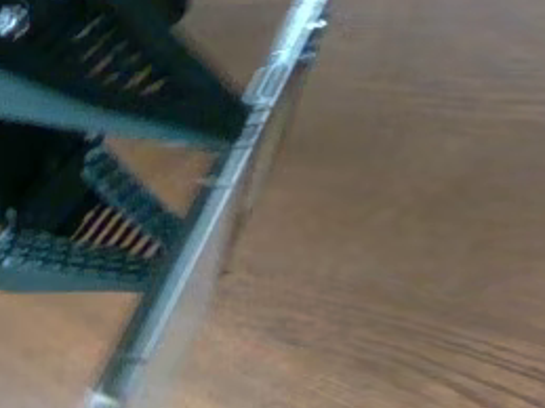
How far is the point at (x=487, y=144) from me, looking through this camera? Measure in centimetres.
41.7 cm or so.
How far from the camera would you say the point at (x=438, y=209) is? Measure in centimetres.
Roughly 40.9 cm.
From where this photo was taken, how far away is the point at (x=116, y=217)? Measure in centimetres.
The point at (x=116, y=217) sits about 24.2 cm away.
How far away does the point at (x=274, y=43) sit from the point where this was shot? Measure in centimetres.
That's 57.4 cm.
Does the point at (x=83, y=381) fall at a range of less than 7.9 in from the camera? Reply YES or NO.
NO
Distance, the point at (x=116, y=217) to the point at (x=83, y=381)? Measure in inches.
Around 11.0 in.
